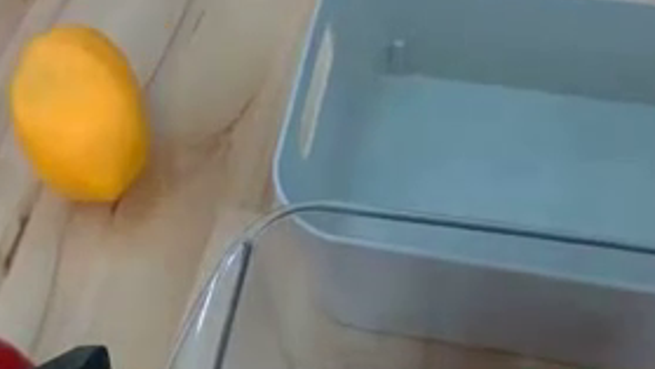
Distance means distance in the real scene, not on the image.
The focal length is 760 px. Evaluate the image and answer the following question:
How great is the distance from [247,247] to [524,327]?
110 mm

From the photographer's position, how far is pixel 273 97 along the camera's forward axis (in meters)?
0.355

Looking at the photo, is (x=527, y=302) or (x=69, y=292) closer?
(x=527, y=302)

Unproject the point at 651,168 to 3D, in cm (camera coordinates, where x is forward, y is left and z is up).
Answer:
(32.4, -13.7, 0.7)

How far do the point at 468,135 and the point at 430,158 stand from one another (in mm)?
21

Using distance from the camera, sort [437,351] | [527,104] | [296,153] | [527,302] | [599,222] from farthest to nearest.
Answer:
[527,104]
[599,222]
[437,351]
[296,153]
[527,302]

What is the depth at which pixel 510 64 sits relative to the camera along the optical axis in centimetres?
33.8

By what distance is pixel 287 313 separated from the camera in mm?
295

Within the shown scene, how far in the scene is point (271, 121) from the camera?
1.141 ft

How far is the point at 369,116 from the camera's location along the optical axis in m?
0.340

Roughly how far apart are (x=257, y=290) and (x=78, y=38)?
162 mm

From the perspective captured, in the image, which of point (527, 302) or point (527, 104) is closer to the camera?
point (527, 302)

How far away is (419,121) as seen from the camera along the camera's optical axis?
340 mm

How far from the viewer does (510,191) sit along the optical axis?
320mm

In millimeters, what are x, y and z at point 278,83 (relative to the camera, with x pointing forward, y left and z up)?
(359, 23, 46)

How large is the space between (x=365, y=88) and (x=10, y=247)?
6.55 inches

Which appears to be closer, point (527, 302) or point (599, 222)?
point (527, 302)

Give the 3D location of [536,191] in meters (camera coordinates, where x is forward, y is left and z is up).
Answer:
(0.319, -0.087, -0.003)

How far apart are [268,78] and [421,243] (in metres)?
0.111

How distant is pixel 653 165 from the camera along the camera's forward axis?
0.324m

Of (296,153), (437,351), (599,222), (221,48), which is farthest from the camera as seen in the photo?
(221,48)

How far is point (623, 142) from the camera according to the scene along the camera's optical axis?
1.084 ft

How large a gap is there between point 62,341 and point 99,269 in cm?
3.3
